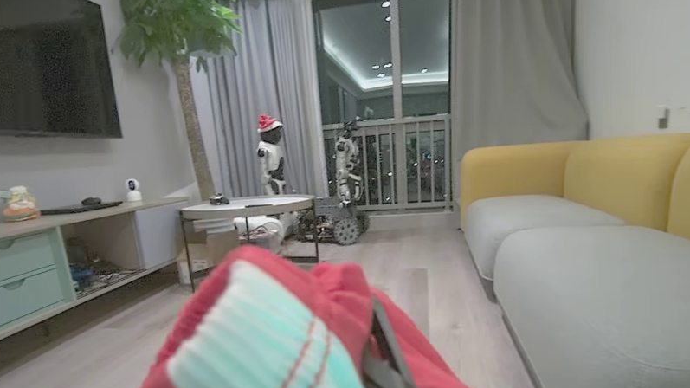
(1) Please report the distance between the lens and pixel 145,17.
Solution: 275 cm.
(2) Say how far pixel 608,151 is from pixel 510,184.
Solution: 73 cm.
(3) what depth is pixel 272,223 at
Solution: 322 cm.
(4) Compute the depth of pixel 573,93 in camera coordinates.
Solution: 320 cm.
